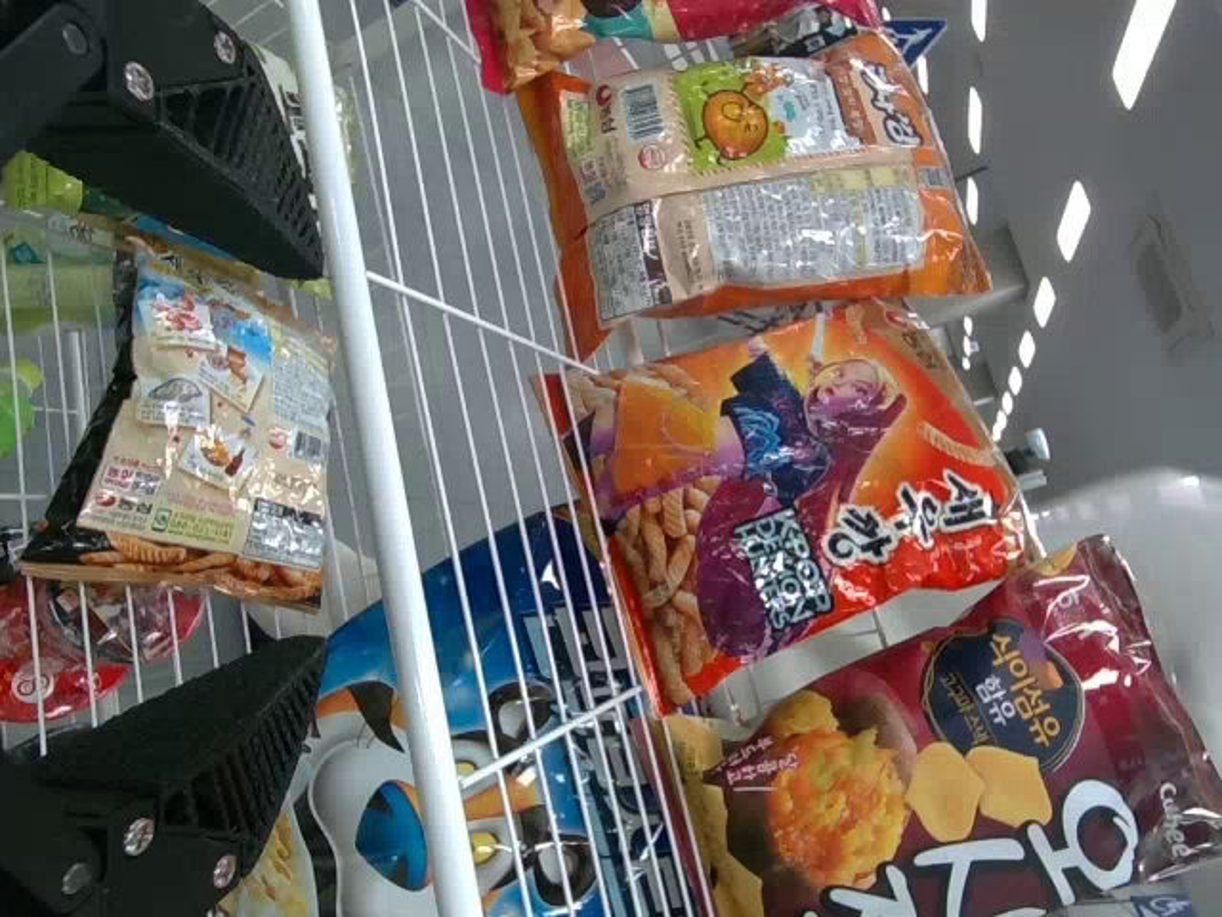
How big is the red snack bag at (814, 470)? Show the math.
Actual span ≈ 19.5 cm
Opposite edges: (611, 542), (975, 414)
Apparent span = √((975 − 611)² + (542 − 414)²) = 386 px
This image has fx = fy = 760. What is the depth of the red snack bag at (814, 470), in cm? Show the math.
Depth = focal length × actual span / apparent span = 760 × 19.5 / 386 = 38.4 cm
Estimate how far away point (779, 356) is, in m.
0.377
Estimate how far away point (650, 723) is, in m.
0.356
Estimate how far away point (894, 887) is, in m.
0.326
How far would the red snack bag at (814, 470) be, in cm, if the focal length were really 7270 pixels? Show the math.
Depth = focal length × actual span / apparent span = 7270 × 19.5 / 386 = 367.3 cm
